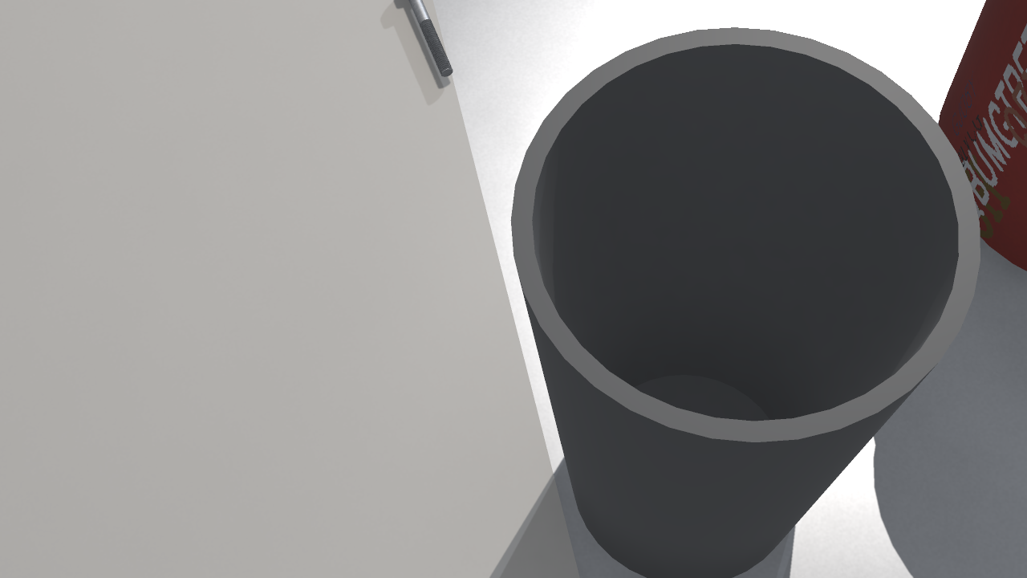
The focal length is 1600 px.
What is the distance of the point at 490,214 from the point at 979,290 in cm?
10.6

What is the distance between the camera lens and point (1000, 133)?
0.310 metres

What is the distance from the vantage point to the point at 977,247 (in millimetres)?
222

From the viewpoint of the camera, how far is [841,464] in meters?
0.243

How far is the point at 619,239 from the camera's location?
275 mm

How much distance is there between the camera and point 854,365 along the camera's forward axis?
27.3 cm

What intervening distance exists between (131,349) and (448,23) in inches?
4.13

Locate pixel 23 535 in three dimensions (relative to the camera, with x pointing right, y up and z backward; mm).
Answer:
(-98, -49, -320)

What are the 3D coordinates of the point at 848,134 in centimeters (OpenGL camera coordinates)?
(5.1, 2.4, -24.5)

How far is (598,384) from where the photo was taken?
0.704 feet

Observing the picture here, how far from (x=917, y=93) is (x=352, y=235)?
0.131 m

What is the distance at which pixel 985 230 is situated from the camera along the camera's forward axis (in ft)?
1.098

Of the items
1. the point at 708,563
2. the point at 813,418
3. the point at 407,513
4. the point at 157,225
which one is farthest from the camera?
the point at 157,225

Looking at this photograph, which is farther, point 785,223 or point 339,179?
point 339,179

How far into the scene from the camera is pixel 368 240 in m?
0.347

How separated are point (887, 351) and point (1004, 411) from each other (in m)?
0.086

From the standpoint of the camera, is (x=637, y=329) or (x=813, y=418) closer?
(x=813, y=418)
